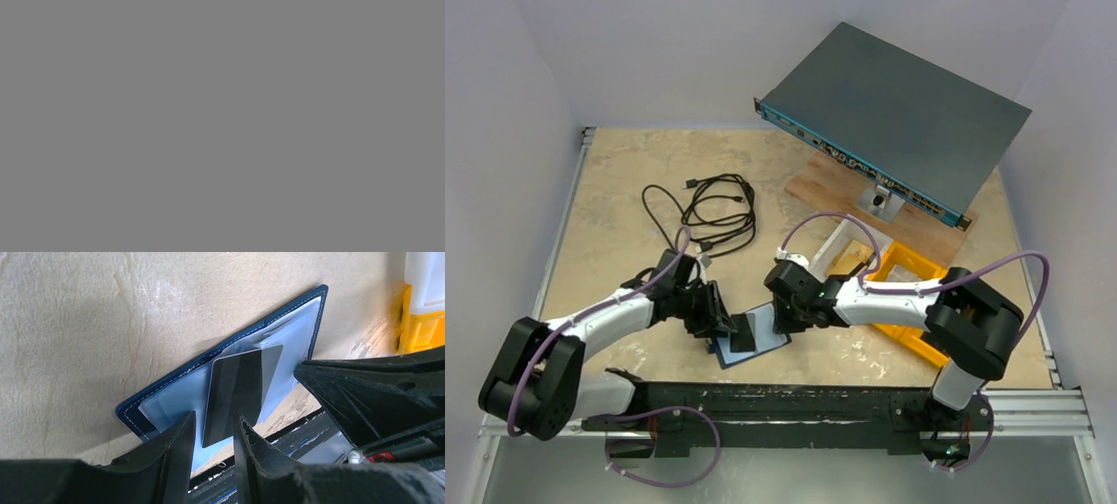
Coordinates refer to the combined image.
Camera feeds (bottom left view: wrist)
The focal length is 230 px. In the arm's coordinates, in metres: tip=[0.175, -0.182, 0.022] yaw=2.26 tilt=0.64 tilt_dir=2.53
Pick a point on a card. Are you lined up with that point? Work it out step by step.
Card: pixel (233, 384)
Spot straight below the gripper: (206, 409)
Gap right in the picture ≈ 0.022 m
Gap up in the picture ≈ 0.012 m
Picture right, in the arm's axes = (cos(yaw), sin(yaw)) = (cos(2.26), sin(2.26)) = (-0.636, 0.772)
Picture up, in the arm's axes = (-sin(yaw), cos(yaw)) = (-0.772, -0.636)
Move = gap right * picture right + gap up * picture up = 0.022 * (-0.636, 0.772) + 0.012 * (-0.772, -0.636) = (-0.023, 0.009) m
Target = tip + move = (0.175, -0.182) + (-0.023, 0.009) = (0.152, -0.173) m
Length of the move = sqrt((-0.023)^2 + 0.009^2) = 0.025 m
Lined up (within 0.02 m)? 0.025 >= 0.02, so no
